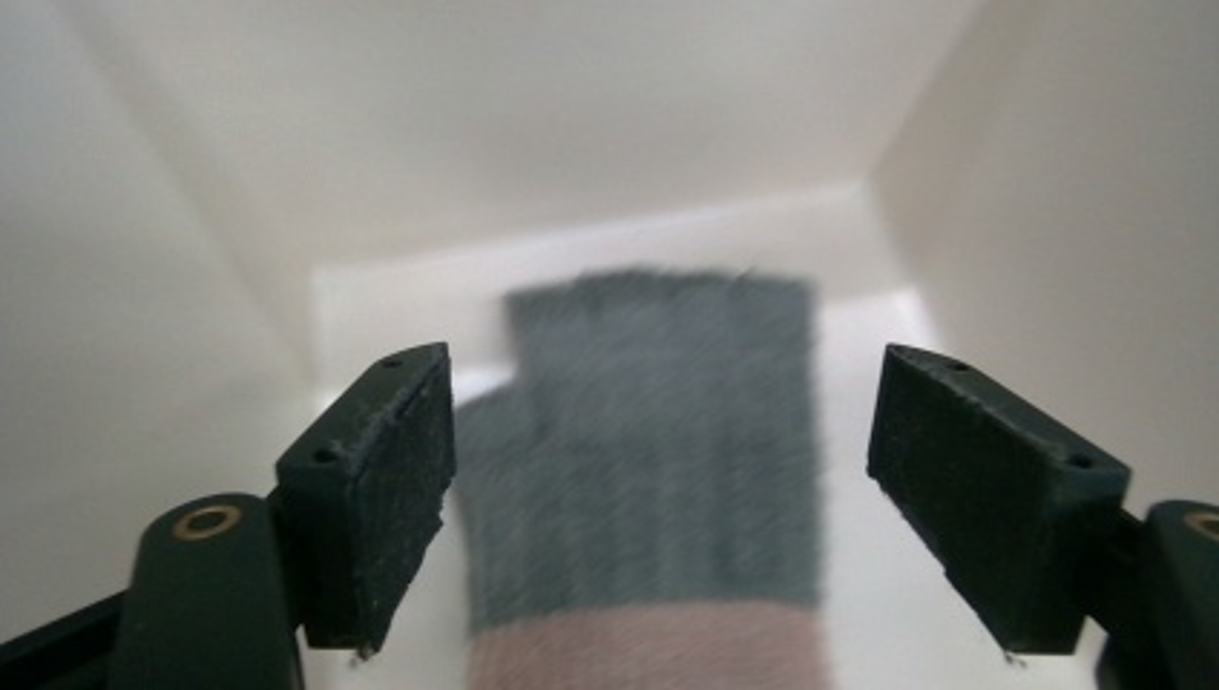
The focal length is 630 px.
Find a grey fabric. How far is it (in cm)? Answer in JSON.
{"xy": [636, 495], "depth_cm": 19.7}
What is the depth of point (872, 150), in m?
0.21
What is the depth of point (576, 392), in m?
0.21
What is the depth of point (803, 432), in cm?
20.4
